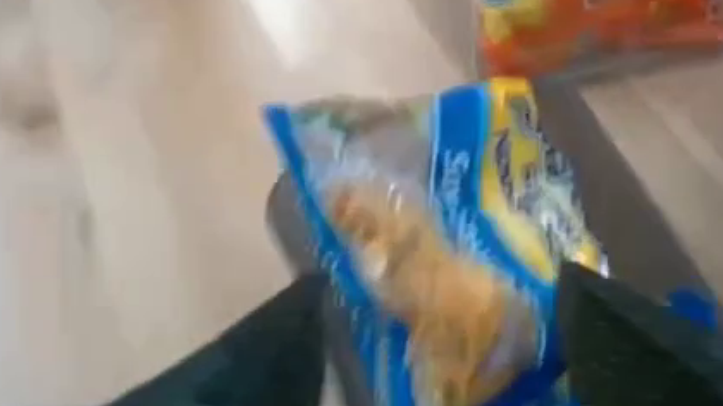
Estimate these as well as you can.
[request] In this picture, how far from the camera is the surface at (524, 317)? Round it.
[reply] 17 cm
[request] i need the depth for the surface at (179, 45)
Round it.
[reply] 41 cm
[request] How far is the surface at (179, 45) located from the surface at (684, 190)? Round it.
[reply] 35 cm
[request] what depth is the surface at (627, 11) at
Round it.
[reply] 30 cm
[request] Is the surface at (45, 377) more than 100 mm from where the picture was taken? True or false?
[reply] true
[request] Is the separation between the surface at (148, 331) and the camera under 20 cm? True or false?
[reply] false
